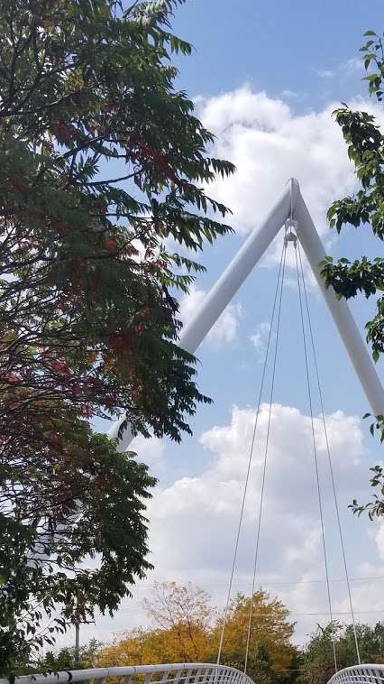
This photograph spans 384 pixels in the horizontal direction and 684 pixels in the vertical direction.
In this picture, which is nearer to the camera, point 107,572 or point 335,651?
point 107,572

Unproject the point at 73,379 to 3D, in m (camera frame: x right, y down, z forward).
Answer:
(-0.80, 0.26, 7.90)

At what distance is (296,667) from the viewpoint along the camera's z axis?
64.0 m

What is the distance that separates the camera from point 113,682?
11556 mm

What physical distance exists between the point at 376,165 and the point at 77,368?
8.86 ft

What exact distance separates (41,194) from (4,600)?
3.14 m

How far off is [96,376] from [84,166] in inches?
67.2

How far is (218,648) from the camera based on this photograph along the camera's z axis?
55176 millimetres

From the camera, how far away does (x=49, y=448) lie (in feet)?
28.0

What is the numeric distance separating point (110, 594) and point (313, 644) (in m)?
56.3

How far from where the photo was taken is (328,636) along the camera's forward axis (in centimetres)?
6072

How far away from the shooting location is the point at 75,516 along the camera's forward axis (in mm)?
8958

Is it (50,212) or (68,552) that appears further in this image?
(68,552)

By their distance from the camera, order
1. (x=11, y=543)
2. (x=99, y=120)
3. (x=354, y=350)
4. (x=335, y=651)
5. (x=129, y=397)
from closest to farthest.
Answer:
(x=11, y=543)
(x=99, y=120)
(x=129, y=397)
(x=354, y=350)
(x=335, y=651)

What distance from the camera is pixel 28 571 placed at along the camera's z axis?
26.0 ft

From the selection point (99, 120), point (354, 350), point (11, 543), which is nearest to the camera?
point (11, 543)

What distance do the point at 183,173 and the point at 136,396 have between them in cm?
156

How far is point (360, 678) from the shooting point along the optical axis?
22204 millimetres

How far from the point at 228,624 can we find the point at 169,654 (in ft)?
26.2

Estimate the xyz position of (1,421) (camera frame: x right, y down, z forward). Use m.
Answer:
(-1.32, 0.56, 8.10)

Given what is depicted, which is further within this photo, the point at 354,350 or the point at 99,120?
the point at 354,350

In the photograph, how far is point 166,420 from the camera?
8.86m

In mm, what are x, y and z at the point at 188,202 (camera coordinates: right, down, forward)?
(-16, -883, 7466)
